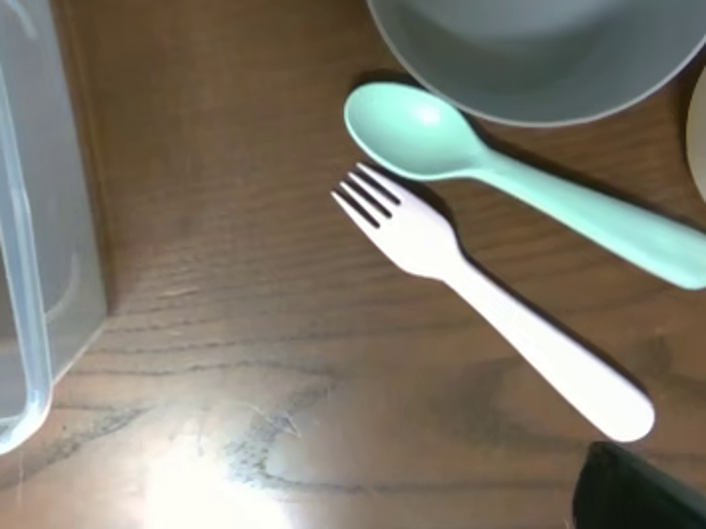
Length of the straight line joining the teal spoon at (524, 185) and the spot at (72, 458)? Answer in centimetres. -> 22.2
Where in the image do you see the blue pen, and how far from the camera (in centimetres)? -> Blue pen not found
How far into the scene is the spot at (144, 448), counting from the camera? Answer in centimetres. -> 27.3
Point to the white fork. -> (504, 317)
